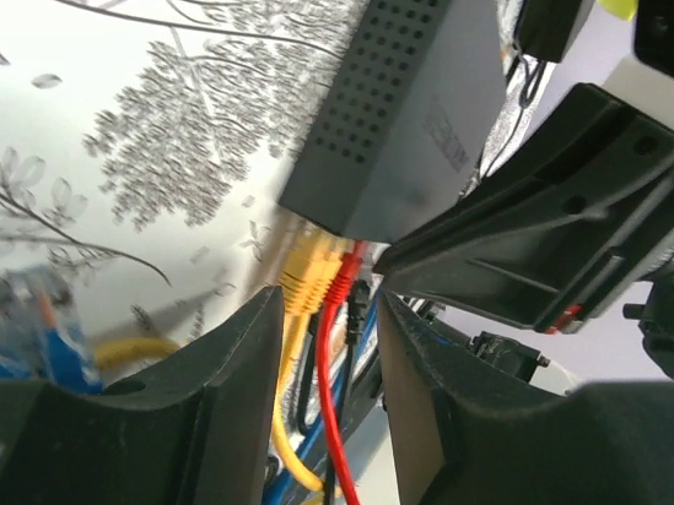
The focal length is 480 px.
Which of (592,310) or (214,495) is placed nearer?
(214,495)

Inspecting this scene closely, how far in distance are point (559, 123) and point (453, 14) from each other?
8.8 cm

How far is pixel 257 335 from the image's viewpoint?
0.104m

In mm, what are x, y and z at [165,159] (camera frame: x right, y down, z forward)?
(-37, -20, 104)

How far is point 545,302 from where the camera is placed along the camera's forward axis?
0.701ft

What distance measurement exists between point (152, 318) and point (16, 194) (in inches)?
2.17

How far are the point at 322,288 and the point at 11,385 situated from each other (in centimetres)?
14.2

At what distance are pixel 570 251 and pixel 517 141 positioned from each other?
453mm

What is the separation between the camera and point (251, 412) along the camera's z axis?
89mm

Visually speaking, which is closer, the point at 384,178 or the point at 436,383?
the point at 436,383

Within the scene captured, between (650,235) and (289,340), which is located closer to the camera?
(289,340)

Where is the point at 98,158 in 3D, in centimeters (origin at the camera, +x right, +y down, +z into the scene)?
(-4.5, -1.8, 8.9)

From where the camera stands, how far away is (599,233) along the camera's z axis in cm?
19.3

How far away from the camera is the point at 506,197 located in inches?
7.97

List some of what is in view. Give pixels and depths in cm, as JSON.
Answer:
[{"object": "red plug", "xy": [349, 269], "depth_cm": 19.1}]

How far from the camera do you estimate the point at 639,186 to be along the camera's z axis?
0.581 feet

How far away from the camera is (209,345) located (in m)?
0.096

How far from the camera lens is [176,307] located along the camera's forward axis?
0.133m
